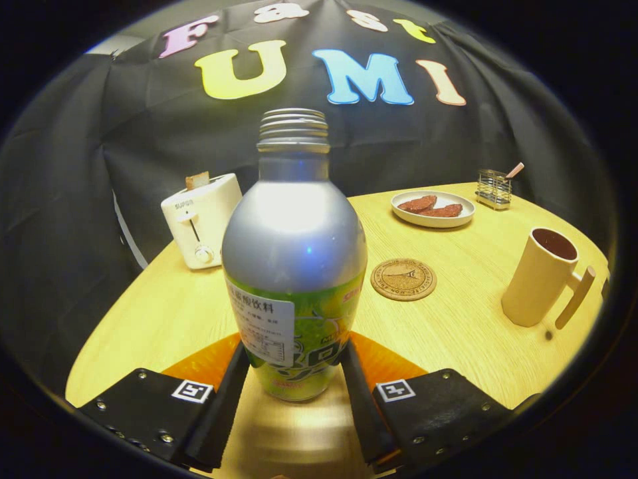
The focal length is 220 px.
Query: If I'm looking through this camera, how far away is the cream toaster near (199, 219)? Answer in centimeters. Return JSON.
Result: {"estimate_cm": 29.0}
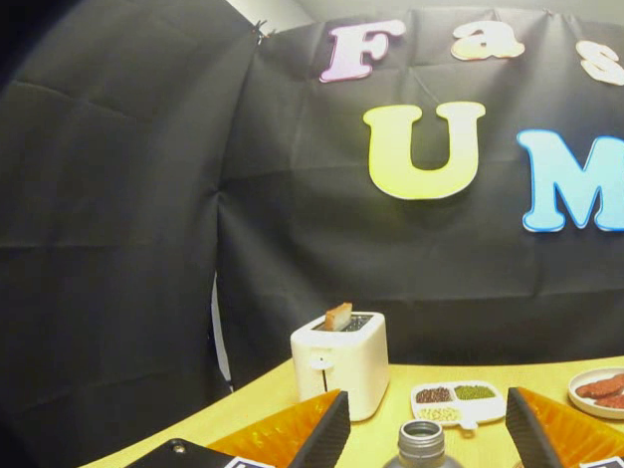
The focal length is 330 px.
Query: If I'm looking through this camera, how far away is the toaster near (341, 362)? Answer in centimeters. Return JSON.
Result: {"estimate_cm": 38.9}
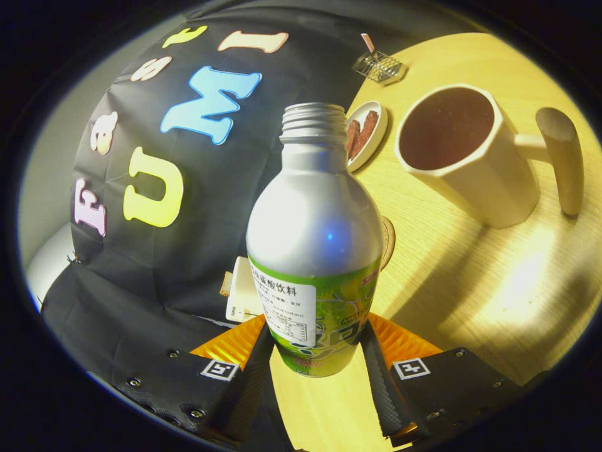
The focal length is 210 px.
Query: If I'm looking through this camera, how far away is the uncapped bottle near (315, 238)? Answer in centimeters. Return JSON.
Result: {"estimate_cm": 7.0}
